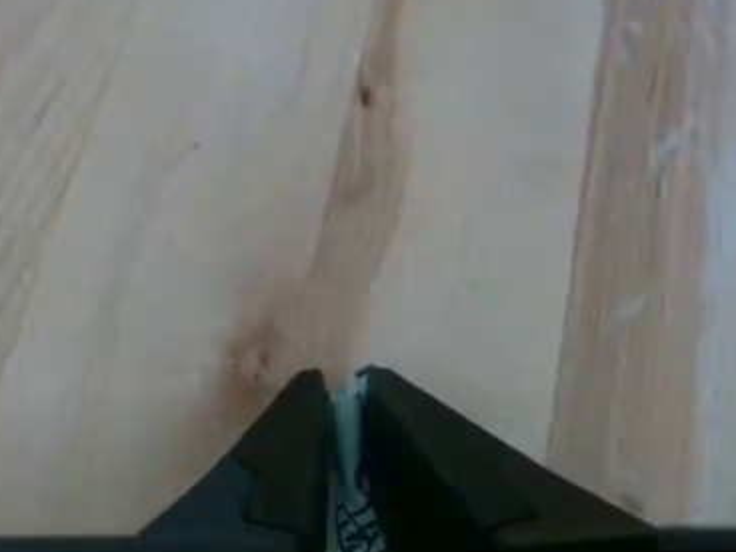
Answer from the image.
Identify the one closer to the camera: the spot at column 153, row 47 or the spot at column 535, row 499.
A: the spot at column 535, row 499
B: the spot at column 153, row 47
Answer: A
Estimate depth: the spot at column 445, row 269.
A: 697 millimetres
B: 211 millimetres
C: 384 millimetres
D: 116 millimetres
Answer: D
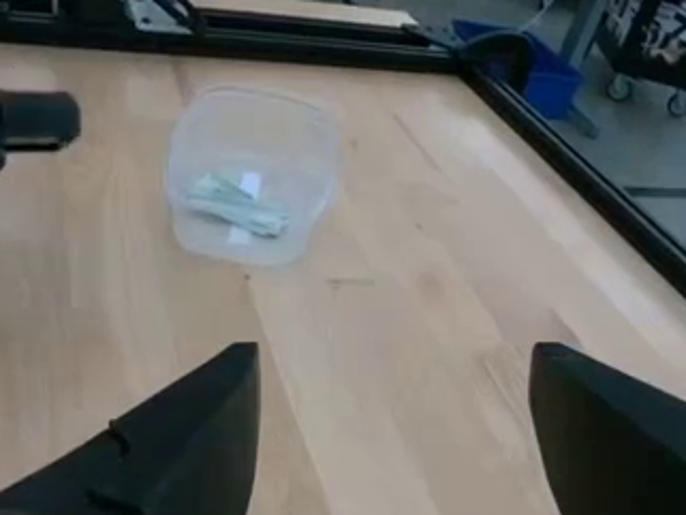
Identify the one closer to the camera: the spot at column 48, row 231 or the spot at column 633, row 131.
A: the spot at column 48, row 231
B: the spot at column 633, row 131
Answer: A
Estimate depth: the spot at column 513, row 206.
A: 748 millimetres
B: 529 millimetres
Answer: B
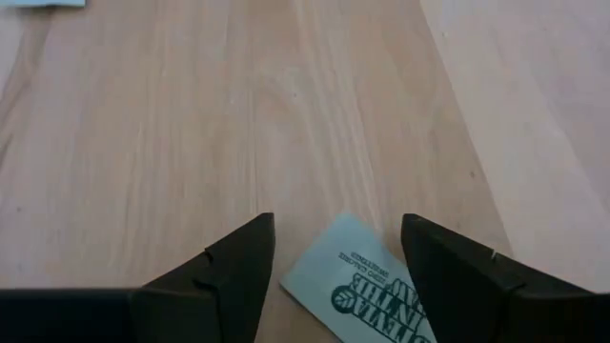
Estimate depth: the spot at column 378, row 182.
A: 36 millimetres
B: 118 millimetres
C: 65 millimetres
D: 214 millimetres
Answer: B
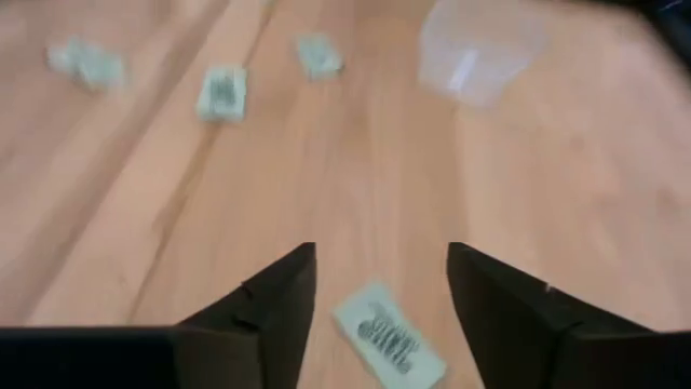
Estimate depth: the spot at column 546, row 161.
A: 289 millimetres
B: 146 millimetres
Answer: A
